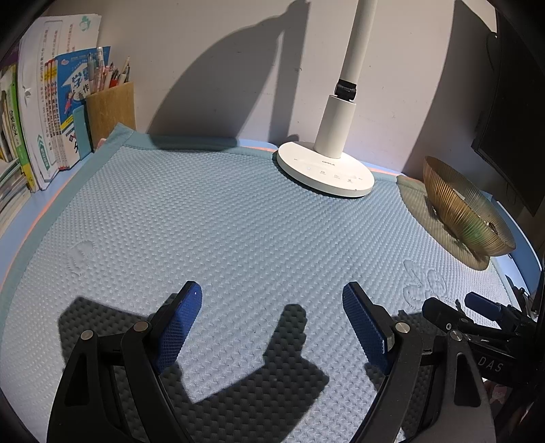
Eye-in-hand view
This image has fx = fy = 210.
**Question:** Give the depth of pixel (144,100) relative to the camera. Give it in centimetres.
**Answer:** 29.2 centimetres, roughly.

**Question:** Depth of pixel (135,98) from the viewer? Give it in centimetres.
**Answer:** 28.6 centimetres from the camera.

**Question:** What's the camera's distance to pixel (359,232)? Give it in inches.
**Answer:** Looks like 8.5 inches.

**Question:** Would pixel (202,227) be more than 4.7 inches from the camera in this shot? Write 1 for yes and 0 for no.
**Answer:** 1

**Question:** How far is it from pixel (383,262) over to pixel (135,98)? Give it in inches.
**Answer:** Straight line: 19.0 inches.

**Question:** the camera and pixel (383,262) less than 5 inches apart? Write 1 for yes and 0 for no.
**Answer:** 0

